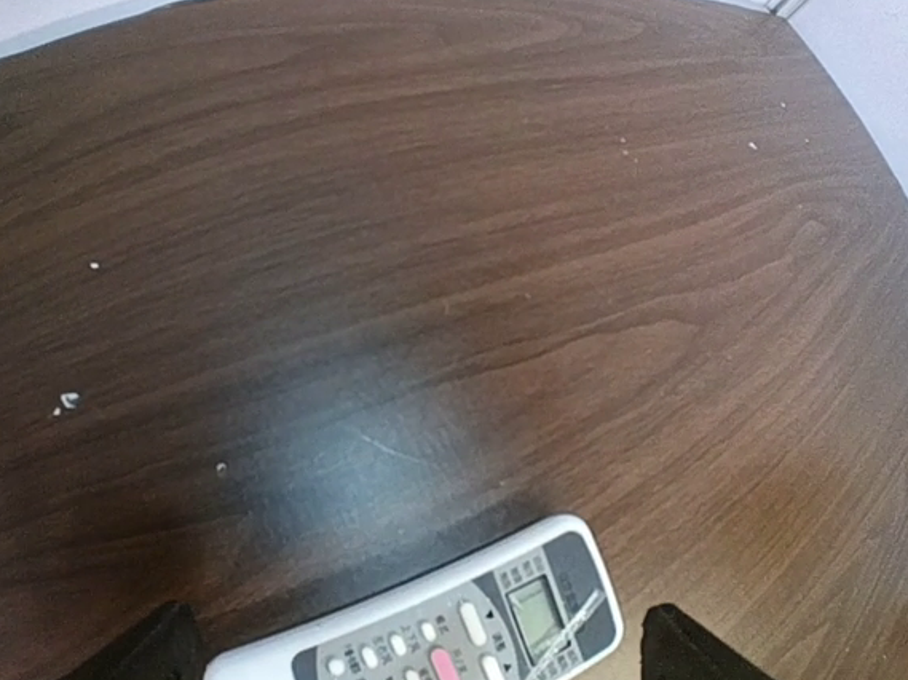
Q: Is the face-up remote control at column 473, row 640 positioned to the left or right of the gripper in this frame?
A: right
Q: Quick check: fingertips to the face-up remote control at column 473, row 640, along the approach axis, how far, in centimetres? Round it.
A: ~4 cm
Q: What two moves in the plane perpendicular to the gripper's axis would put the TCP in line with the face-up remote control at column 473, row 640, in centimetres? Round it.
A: right by 2 cm / down by 5 cm
